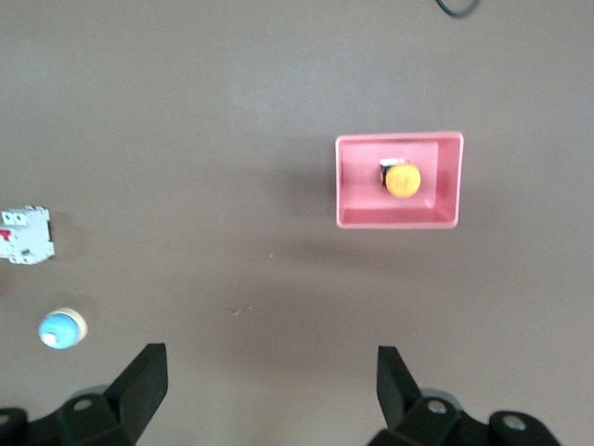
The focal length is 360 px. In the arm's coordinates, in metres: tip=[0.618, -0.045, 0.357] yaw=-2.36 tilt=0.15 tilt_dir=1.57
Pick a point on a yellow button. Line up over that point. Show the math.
Yellow button: at (403, 177)
Where the gripper would land: (315, 210)
Offset right in the picture ≈ 0.106 m
Offset up in the picture ≈ 0.056 m
Picture right, in the arm's axes = (cos(yaw), sin(yaw)) = (cos(-2.36), sin(-2.36)) = (-0.710, -0.704)
Picture up, in the arm's axes = (-sin(yaw), cos(yaw)) = (0.704, -0.710)
Move = offset right * picture right + offset up * picture up = 0.106 * (-0.710, -0.704) + 0.056 * (0.704, -0.710) = (-0.036, -0.114) m
Target = tip + move = (0.618, -0.045) + (-0.036, -0.114) = (0.582, -0.159) m
Length of the move = sqrt((-0.036)^2 + (-0.114)^2) = 0.120 m
Lined up already (within 0.02 m)? 0.120 >= 0.02, so no
